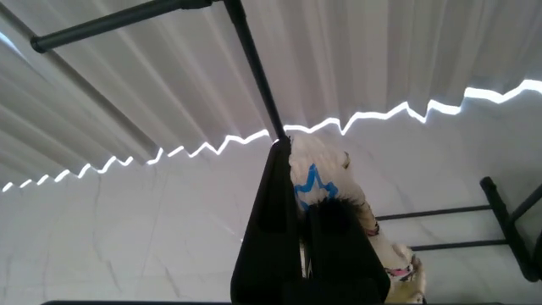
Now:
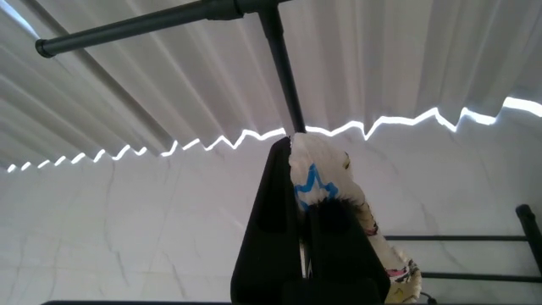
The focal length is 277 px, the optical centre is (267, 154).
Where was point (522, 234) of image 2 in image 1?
[487, 203]
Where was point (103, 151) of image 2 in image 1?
[88, 165]
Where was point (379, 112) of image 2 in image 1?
[354, 108]
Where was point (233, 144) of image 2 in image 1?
[217, 150]
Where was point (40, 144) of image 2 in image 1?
[23, 164]
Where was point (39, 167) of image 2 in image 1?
[21, 187]
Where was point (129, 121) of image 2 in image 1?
[115, 132]
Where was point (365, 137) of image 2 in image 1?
[342, 132]
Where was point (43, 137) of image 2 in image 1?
[27, 155]
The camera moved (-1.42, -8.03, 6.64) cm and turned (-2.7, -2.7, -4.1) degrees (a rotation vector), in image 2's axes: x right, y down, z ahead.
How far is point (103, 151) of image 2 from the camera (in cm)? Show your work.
Same point in image 1: (88, 165)
Lens distortion: small
Corrected for the turn = (88, 165) rotated by (2.7, 2.7, 4.1) degrees = (106, 140)
Disparity in y = 140 - 151 = -11 px
Pixels from centre = 140 - 154 = -14 px
Depth = (focal length * move down - pixels from centre * move ahead) / disparity = (277 * (-8.03) - (-14) * 6.64) / (-11) = (-2224.31 - (-92.96)) / (-11) = -2131.35 / (-11) = 193.8 cm
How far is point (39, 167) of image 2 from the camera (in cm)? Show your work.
Same point in image 1: (21, 187)
Lens distortion: small
Corrected for the turn = (21, 187) rotated by (2.7, 2.7, 4.1) degrees = (43, 156)
Disparity in y = 156 - 167 = -11 px
Pixels from centre = 156 - 154 = 2 px
Depth = (focal length * move down - pixels from centre * move ahead) / disparity = (277 * (-8.03) - 2 * 6.64) / (-11) = (-2224.31 - 13.28) / (-11) = -2237.59 / (-11) = 203.4 cm
